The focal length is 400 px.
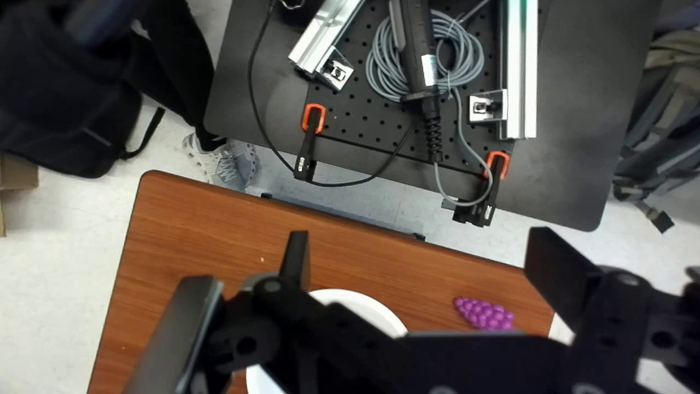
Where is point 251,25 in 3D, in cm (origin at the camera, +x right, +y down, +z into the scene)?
(-15.2, -26.4, 61.5)

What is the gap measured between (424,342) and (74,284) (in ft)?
5.867

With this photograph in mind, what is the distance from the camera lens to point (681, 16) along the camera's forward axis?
0.691 m

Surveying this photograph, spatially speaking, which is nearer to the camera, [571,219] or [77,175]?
[571,219]

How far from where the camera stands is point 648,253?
1402mm

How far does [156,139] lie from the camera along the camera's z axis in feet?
4.871

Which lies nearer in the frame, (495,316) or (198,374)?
(198,374)

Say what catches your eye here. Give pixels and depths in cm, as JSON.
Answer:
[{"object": "black bench", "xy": [579, 126], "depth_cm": 59.6}]

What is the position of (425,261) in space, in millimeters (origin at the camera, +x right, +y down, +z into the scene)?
(106, 89, 565)

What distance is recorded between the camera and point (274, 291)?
11.1 centimetres

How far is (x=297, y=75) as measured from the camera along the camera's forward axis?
24.37 inches

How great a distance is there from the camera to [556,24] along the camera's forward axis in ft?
1.934

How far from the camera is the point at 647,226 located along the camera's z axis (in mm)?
1395

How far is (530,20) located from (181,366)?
609mm

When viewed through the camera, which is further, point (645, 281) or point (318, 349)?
point (645, 281)

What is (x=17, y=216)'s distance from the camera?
1.500 metres

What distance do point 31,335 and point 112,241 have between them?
47.9 cm

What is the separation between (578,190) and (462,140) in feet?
0.634
